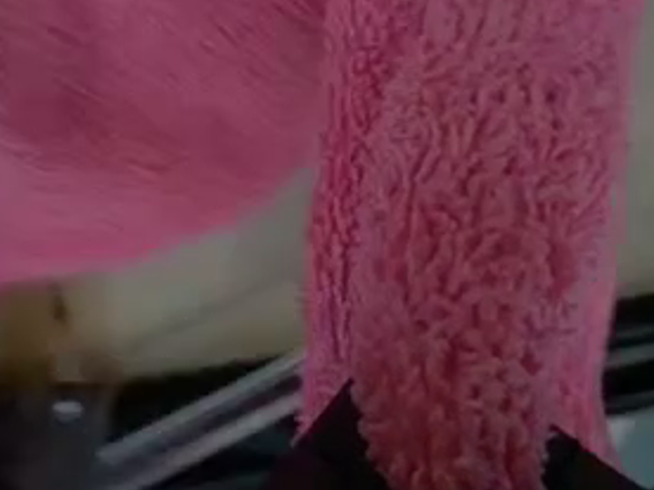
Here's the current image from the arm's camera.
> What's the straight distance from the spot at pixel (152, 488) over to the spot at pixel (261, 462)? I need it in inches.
About 1.8 inches, straight-line.
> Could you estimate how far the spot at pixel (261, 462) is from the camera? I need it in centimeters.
Somewhere near 33.3 centimeters.
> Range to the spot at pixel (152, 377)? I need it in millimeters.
304 millimeters or so.
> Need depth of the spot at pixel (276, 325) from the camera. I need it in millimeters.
I'd estimate 308 millimeters.
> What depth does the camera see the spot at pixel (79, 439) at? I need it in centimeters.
28.3 centimeters or so.
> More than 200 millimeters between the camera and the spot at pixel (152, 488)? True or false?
true
